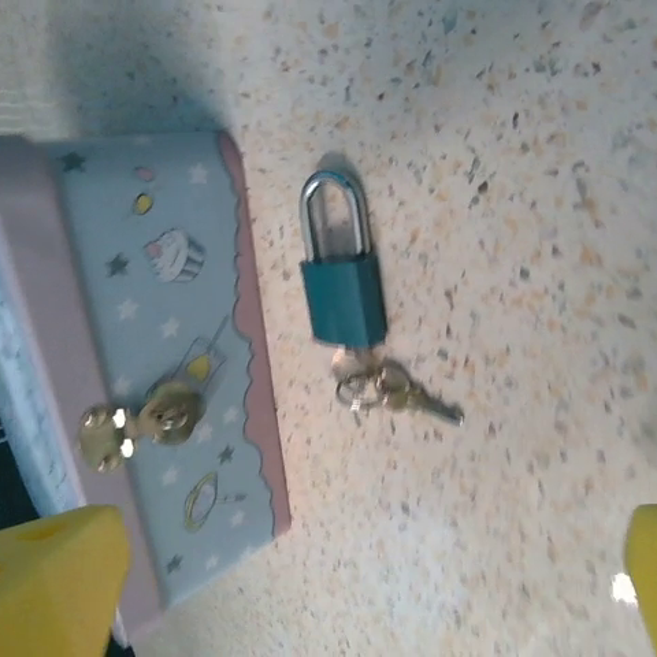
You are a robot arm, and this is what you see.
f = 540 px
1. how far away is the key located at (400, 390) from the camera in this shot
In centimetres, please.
approx. 15.2 centimetres
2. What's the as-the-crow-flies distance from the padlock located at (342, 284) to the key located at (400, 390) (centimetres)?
approx. 3.5 centimetres
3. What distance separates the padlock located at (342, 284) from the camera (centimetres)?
approx. 14.3 centimetres
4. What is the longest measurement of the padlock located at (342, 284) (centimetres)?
approx. 4.9 centimetres
